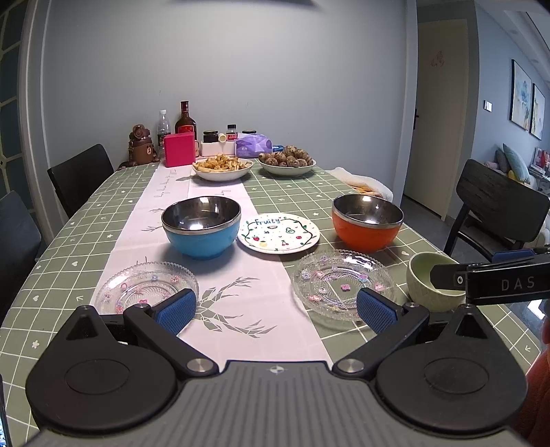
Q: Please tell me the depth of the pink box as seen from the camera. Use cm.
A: 87.9 centimetres
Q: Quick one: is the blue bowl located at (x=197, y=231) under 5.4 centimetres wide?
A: no
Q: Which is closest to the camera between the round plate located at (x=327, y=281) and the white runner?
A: the white runner
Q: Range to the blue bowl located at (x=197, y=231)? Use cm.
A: 33.8 centimetres
